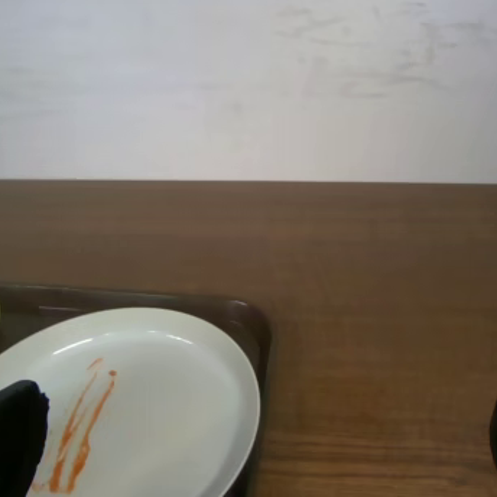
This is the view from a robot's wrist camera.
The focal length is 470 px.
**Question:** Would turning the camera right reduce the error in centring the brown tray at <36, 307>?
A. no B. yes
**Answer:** A

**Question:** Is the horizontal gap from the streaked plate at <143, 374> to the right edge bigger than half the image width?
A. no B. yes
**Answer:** B

